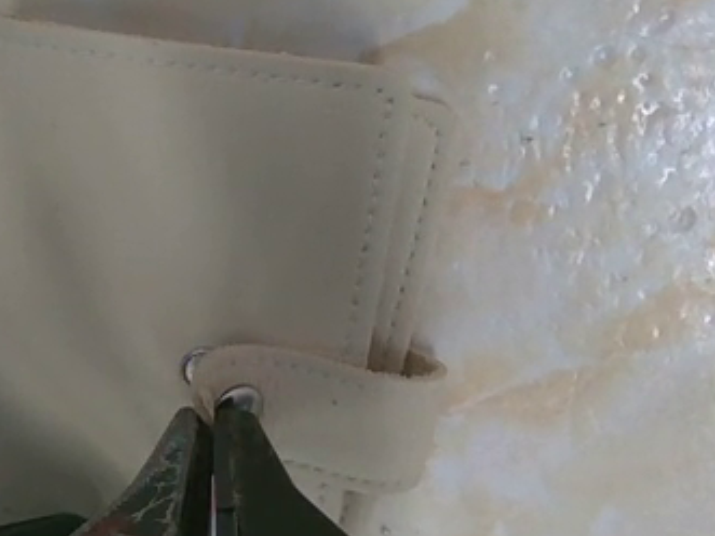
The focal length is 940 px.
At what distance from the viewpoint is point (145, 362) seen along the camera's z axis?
15.4 centimetres

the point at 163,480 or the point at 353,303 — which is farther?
the point at 353,303

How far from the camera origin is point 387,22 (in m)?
0.150

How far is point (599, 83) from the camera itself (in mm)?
150

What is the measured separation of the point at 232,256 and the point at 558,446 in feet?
0.213

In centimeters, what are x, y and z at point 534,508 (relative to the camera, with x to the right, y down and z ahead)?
(3.0, 4.2, 16.7)

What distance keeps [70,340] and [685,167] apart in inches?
4.08

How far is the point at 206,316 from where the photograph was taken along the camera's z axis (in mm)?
150

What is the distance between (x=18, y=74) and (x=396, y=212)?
64 millimetres

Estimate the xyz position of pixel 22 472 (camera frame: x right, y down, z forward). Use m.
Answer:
(-0.063, 0.038, 0.168)

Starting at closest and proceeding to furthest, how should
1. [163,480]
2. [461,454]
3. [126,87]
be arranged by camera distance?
[163,480] → [126,87] → [461,454]

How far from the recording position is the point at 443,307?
16.0 cm

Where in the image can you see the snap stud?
(236, 400)

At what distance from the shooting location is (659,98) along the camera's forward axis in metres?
0.149

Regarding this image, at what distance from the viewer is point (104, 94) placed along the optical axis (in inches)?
5.66

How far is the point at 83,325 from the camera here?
15.5cm

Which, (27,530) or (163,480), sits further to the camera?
(27,530)

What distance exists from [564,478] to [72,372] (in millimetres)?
87
